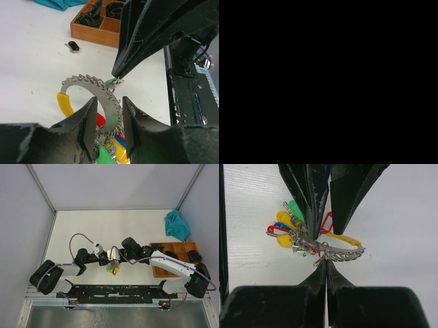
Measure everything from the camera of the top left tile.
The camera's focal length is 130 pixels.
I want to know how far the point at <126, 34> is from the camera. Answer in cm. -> That's 15.0 cm.
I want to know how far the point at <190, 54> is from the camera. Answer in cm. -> That's 40.2 cm.
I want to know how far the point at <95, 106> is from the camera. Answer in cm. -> That's 12.1 cm.
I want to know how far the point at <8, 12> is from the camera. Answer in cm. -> That's 46.6 cm.
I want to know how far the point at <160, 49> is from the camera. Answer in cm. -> That's 11.5 cm.
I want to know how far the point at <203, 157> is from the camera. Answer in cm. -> That's 2.9 cm.
